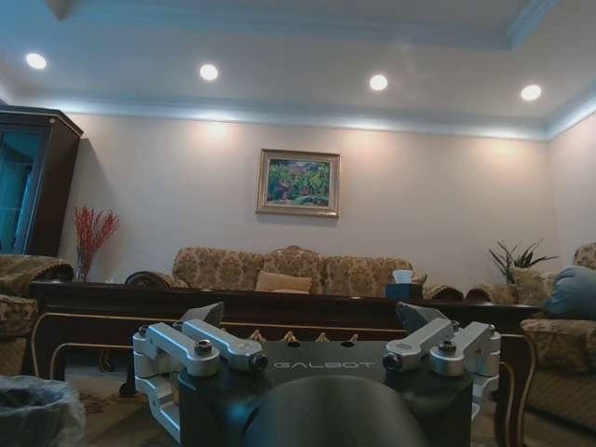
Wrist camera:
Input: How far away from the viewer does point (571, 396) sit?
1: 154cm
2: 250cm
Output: 1
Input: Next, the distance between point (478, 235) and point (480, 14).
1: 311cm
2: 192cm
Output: 2
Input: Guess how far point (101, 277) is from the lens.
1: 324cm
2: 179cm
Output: 1
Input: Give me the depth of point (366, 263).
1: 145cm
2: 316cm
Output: 2
